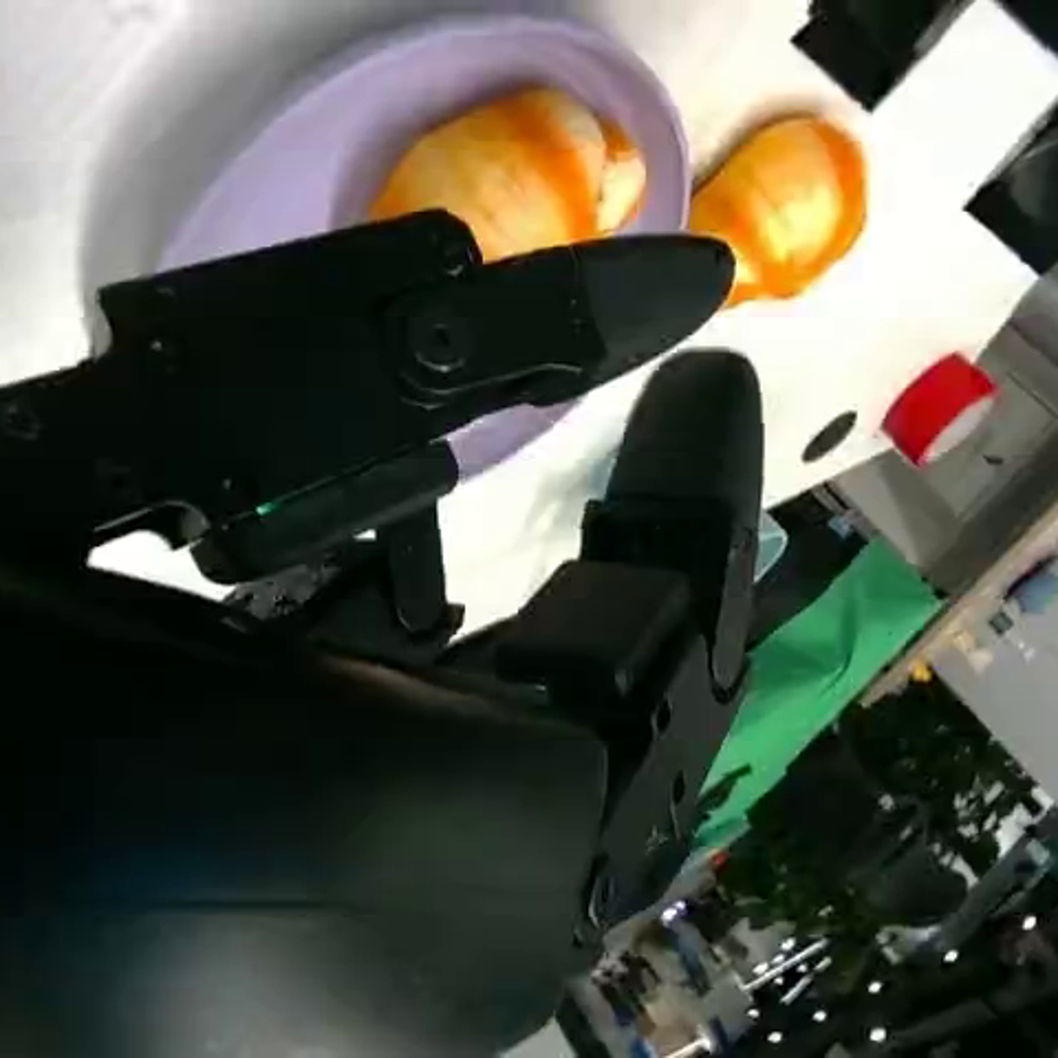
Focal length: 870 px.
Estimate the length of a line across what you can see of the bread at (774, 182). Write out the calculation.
Actual size: about 7.4 cm
Edges: (749, 129), (820, 278)
Apparent size = sqrt((820 - 749)^2 + (278 - 129)^2) = 165 px
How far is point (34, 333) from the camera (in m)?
0.229
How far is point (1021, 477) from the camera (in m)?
2.072
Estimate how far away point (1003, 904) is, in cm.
408.4
